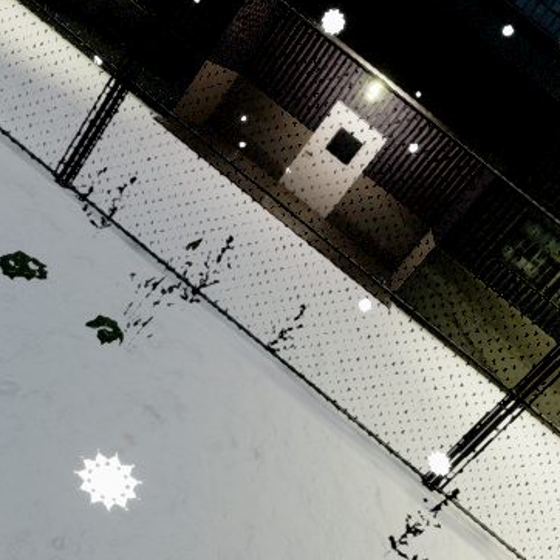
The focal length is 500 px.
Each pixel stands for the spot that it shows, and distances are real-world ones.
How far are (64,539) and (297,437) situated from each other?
233 centimetres

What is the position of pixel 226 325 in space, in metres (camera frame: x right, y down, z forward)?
(-0.56, 0.48, 5.61)

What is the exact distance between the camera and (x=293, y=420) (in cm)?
500

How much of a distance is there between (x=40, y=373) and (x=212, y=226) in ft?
13.8

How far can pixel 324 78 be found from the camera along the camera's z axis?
11.3 metres

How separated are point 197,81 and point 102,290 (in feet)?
22.9

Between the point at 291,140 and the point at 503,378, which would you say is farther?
the point at 291,140

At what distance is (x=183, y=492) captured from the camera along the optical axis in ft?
11.8

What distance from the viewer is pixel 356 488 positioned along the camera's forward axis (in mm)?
4779

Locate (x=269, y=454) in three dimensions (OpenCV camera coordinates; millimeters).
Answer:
(-58, 1471, 4423)

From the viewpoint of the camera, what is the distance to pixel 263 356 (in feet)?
18.3

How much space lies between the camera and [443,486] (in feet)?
17.9

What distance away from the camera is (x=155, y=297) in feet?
17.1

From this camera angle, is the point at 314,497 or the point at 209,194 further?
the point at 209,194

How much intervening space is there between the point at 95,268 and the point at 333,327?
363 centimetres

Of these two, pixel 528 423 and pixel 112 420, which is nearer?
pixel 112 420

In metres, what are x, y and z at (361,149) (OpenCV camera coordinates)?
(1.99, -3.18, 11.57)

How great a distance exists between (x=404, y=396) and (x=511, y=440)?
2739 millimetres

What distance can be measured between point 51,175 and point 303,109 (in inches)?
284

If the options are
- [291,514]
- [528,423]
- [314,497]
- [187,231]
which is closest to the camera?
[291,514]

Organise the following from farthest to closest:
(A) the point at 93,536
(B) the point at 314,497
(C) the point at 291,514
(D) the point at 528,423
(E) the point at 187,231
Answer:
(D) the point at 528,423, (E) the point at 187,231, (B) the point at 314,497, (C) the point at 291,514, (A) the point at 93,536

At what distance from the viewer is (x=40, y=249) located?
469 centimetres

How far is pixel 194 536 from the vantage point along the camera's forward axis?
11.1 feet
